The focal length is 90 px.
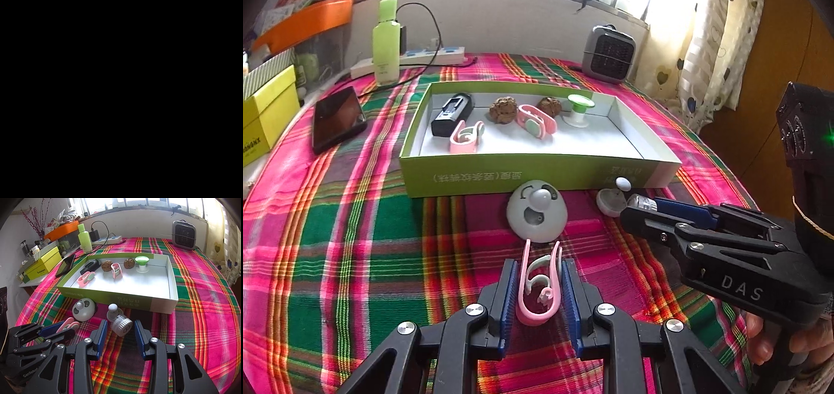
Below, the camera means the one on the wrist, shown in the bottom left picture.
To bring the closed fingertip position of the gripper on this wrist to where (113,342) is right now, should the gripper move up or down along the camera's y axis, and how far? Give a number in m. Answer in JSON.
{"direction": "down", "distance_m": 0.026}

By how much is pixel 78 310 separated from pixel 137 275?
147 millimetres

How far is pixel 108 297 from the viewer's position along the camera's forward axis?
0.478 ft

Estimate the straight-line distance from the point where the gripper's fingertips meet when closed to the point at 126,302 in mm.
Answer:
36

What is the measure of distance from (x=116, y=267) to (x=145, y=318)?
0.485 feet

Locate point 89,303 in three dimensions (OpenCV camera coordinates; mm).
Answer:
(-52, 7, 157)

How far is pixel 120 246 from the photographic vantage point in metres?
0.363

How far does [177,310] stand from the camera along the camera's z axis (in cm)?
13.6

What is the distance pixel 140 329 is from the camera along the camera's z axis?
0.096 meters

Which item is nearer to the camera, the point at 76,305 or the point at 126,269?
the point at 76,305

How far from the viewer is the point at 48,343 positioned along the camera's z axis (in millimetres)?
84

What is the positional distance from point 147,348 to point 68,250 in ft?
2.304

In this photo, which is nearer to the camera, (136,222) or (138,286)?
(138,286)

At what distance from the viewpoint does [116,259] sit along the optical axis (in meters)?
0.244

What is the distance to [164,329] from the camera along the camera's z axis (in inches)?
4.81

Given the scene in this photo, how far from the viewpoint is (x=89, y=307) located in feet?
0.501

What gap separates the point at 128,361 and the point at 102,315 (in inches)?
3.46

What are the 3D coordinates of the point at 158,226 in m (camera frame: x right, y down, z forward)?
(0.249, -0.470, 0.422)

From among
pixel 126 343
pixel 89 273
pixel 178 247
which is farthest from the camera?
pixel 178 247

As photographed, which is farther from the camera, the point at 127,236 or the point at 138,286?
the point at 127,236

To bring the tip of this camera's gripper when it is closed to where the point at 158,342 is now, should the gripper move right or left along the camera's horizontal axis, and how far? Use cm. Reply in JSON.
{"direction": "right", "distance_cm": 3.5}

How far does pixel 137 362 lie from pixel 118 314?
75 mm

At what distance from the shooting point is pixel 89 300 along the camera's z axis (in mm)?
161

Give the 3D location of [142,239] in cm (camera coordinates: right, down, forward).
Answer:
(12.6, -32.7, 42.0)

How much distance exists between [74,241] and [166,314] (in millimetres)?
725

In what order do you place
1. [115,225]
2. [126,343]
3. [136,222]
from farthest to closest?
1. [115,225]
2. [136,222]
3. [126,343]

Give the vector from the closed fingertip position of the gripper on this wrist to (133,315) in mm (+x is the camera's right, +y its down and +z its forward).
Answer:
(20, -10, 17)
